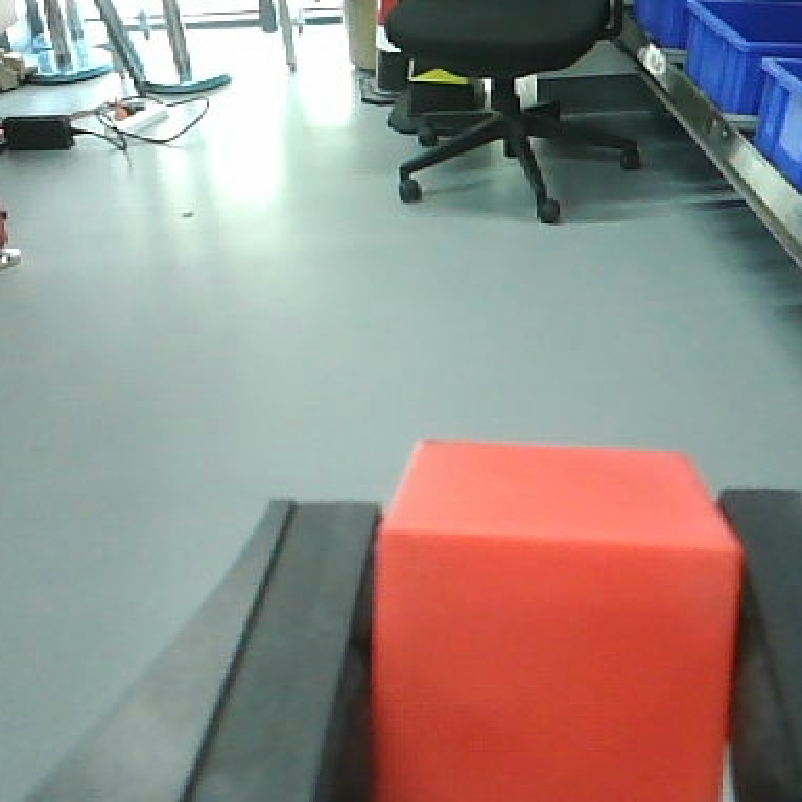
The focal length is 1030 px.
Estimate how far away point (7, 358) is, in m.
1.97
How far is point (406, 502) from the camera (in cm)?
9.5
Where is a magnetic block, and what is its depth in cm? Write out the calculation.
Position in the image: (558, 583)
Edge pixels: (374, 628), (731, 644)
Apparent size = √((731 - 374)² + (644 - 628)²) = 357 px
Real size ≈ 3.2 cm
Depth = focal length × real size / apparent size = 1030 × 3.2 / 357 = 9.2 cm
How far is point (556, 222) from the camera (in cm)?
243.3
